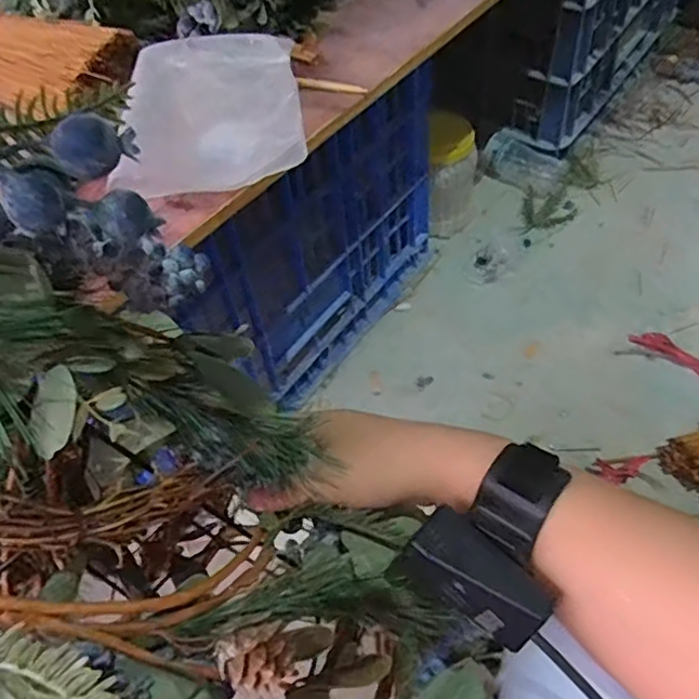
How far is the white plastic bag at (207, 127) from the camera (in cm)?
53.3
